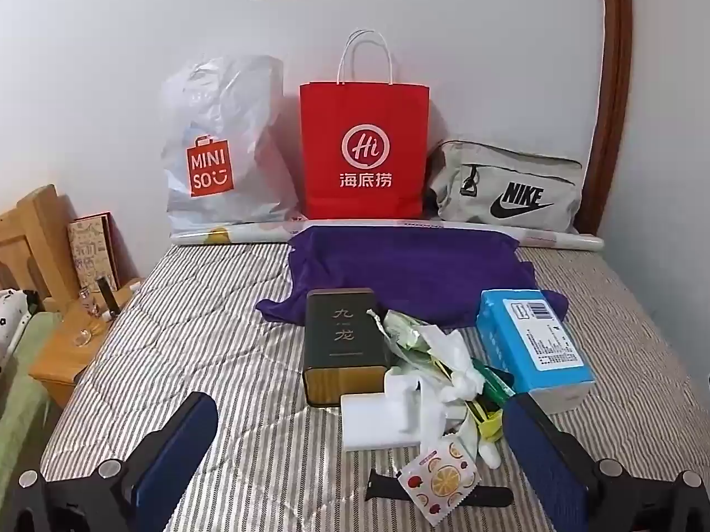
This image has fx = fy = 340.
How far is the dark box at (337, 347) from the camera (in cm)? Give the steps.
Physical size ≈ 7.9 cm
Edges: (304, 348), (386, 346)
Apparent size = √((386 − 304)² + (348 − 346)²) = 82 px
Distance from the camera = focal length × physical size ÷ apparent size = 340 × 7.9 ÷ 82 = 32.8 cm
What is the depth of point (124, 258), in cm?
78.9
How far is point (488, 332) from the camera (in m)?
0.393
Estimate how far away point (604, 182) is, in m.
0.685
